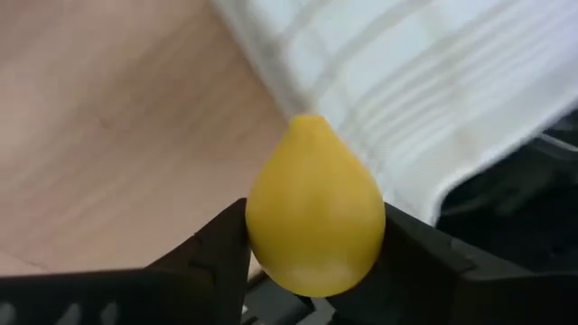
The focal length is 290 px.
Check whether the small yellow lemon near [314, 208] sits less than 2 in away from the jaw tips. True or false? True.
